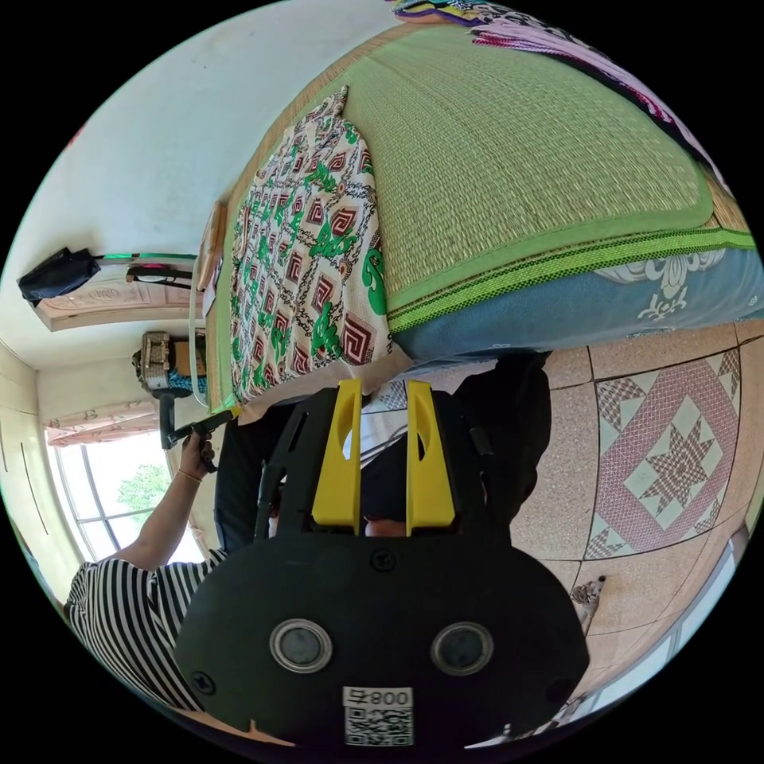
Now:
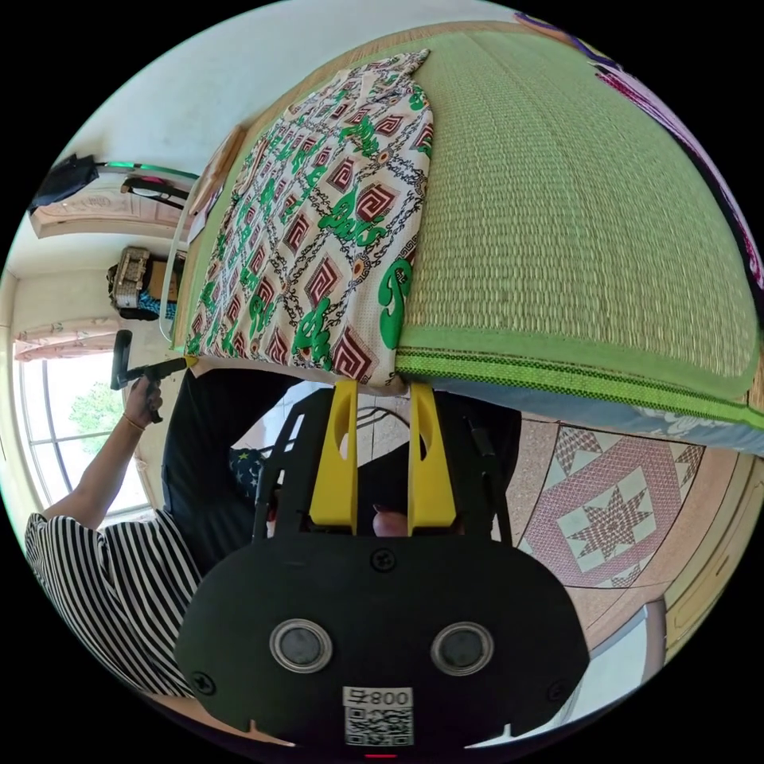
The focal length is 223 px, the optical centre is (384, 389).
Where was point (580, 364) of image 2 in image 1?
[530, 257]
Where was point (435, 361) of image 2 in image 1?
[418, 311]
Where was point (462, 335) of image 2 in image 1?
[430, 281]
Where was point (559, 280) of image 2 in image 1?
[486, 209]
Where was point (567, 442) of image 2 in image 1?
[607, 397]
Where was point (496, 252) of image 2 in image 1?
[436, 215]
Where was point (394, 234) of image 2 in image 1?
[362, 236]
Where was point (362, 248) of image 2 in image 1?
[342, 255]
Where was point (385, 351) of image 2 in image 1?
[378, 318]
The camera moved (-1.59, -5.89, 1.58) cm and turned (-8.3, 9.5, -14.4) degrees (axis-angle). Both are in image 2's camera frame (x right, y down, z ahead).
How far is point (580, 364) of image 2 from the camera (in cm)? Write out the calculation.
In image 1: (530, 257)
Lens distortion: too large to triangulate
Depth by eye ≈ 9.2 cm
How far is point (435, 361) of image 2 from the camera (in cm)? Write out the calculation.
In image 1: (418, 311)
Lens distortion: small
Without the rotation = (418, 311) rotated by (8.3, -9.5, 14.4) degrees = (405, 282)
Disparity in y = 282 − 361 = -79 px
Pixels from centre = 282 − 389 = -107 px
Depth = (focal length × move down − pixels from centre × move ahead) ÷ disparity = (223 × (-5.89) − (-107) × 1.58) ÷ (-79) = (-1313.47 − (-169.06)) ÷ (-79) = -1144.41 ÷ (-79) = 14.5 cm
